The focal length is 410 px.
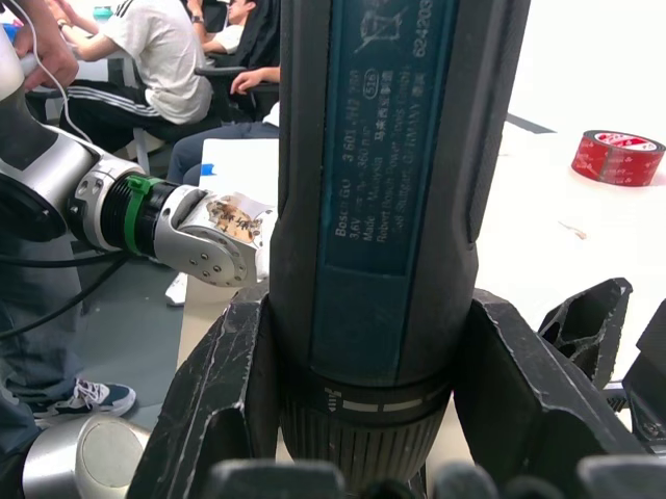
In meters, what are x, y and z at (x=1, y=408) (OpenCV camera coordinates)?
(-0.591, 0.277, 0.715)

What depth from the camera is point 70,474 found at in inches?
11.22

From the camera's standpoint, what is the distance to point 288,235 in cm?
6.5

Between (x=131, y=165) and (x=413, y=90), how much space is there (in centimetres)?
27.1

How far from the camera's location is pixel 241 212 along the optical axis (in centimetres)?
26.6

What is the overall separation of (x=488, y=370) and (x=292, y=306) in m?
0.04

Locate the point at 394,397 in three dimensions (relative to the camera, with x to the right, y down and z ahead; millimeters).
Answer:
(11, 26, 72)

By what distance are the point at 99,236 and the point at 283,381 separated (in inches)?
9.49

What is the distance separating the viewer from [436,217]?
60mm

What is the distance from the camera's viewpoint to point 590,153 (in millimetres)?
573

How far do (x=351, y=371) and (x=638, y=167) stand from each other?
642 millimetres

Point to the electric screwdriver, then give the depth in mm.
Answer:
[390, 209], 60 mm

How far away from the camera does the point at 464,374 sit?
7.7cm

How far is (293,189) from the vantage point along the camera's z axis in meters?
0.06

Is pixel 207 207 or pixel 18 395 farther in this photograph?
pixel 18 395

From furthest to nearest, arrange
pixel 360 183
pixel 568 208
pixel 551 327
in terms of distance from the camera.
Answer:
pixel 568 208
pixel 551 327
pixel 360 183

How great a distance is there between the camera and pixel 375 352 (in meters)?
0.07

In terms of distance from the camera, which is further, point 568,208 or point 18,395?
point 18,395
